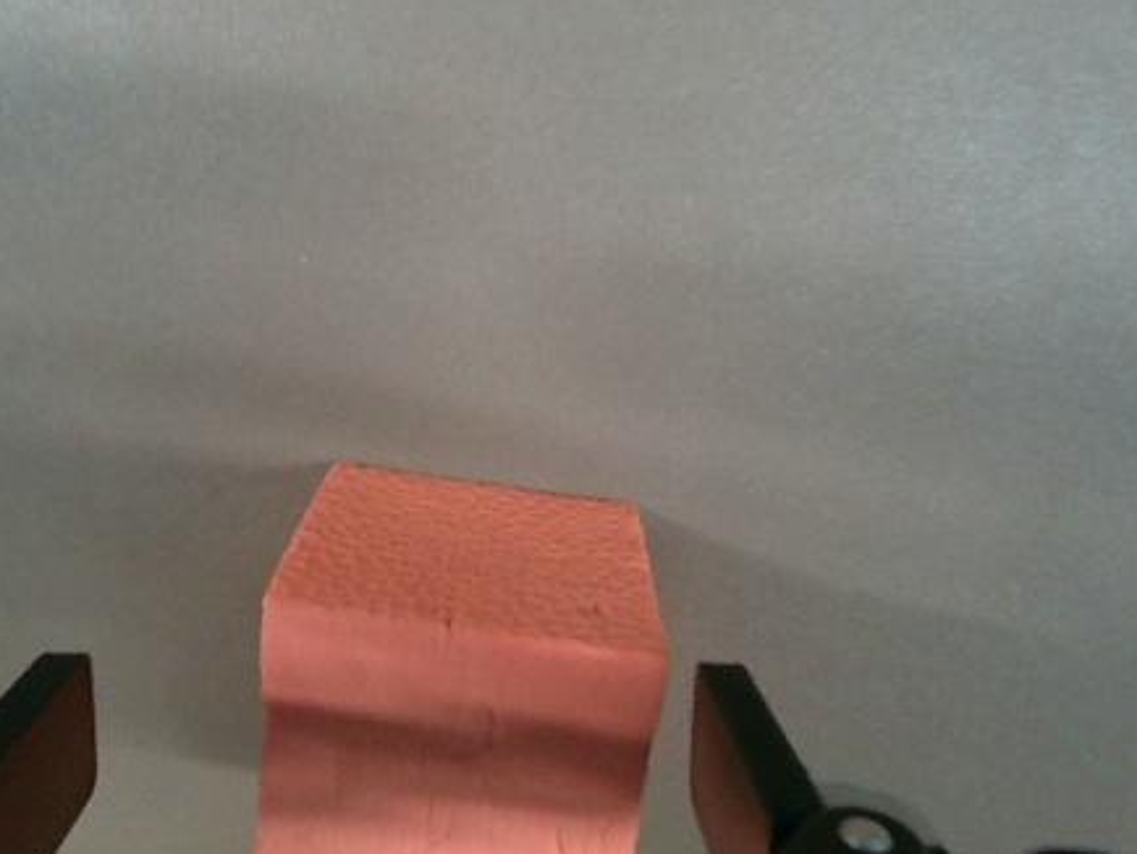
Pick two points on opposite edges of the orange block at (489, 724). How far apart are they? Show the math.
Actual size ≈ 5.3 cm
Opposite edges: (267, 707), (651, 737)
Size in pixels = √((651 − 267)² + (737 − 707)²) = 385 px
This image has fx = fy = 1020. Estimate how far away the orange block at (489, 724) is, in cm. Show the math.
Distance = focal length × actual size ÷ size in pixels = 1020 × 5.3 ÷ 385 = 14.0 cm
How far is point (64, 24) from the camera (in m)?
0.183
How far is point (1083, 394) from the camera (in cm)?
18.0
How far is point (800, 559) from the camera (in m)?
0.190
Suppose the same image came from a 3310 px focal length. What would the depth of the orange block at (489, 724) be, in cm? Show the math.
Distance = focal length × actual size ÷ size in pixels = 3310 × 5.3 ÷ 385 = 45.6 cm
